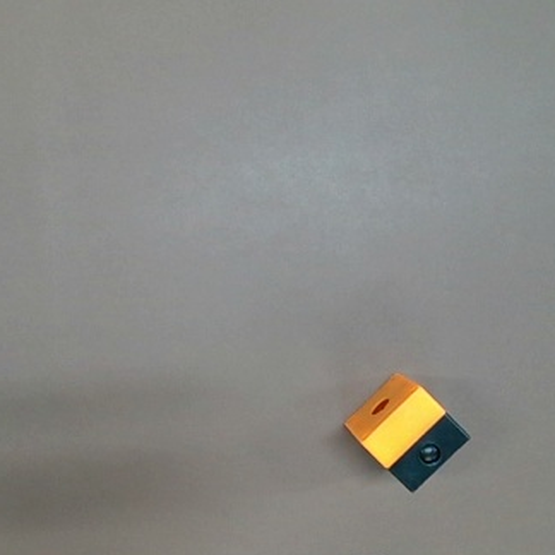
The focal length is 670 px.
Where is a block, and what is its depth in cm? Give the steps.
Position in the image: (401, 423)
Edge pixels: (372, 395), (441, 464)
Size in pixels = √((441 - 372)² + (464 - 395)²) = 98 px
Actual size ≈ 8.8 cm
Depth = focal length × actual size / size in pixels = 670 × 8.8 / 98 = 60.2 cm
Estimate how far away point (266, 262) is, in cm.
63.0
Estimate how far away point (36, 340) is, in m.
0.639
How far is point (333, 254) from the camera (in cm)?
62.9
